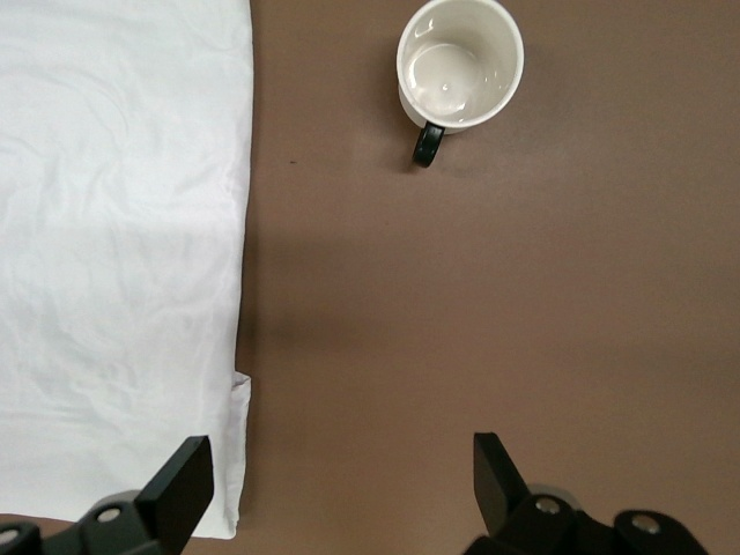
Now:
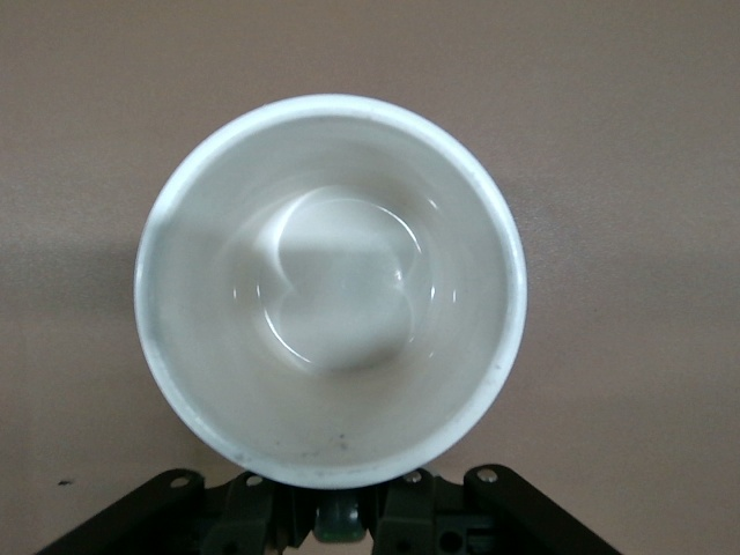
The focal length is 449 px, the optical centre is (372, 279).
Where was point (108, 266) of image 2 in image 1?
[320, 56]
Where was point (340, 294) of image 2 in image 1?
[429, 71]
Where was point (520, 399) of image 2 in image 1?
[510, 130]
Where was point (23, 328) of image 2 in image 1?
[279, 86]
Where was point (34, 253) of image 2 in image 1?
[285, 49]
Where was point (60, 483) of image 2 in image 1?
[290, 162]
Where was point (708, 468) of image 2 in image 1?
[596, 170]
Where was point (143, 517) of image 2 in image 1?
on the gripper
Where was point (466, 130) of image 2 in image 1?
out of view
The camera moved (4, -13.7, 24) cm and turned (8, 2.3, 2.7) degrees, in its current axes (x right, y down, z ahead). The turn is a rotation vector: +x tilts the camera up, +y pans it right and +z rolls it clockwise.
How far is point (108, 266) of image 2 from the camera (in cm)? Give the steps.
Match in image 1: (320, 56)
Lens distortion: small
With the camera's turn undone = (320, 56) rotated by (-8, -2.3, -2.7) degrees = (297, 131)
Shift in x = 297 - 108 = 189 px
Pixels from centre = 297 - 372 = -75 px
Depth = (focal length × move right - pixels from centre × move ahead) / shift = (449 × 4 - (-75) × 24) / 189 = (1796 - (-1800)) / 189 = 3596 / 189 = 19.0 cm
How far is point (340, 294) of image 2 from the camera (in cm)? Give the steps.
Match in image 1: (429, 71)
Lens distortion: small
With the camera's turn undone = (429, 71) rotated by (-8, -2.3, -2.7) degrees = (400, 142)
Shift in y = 142 - 294 = -152 px
Pixels from centre = 142 - 279 = -137 px
Depth = (focal length × move down - pixels from centre × move ahead) / shift = (449 × (-13.7) - (-137) × 24) / (-152) = (-6151.3 - (-3288)) / (-152) = -2863.3 / (-152) = 18.8 cm
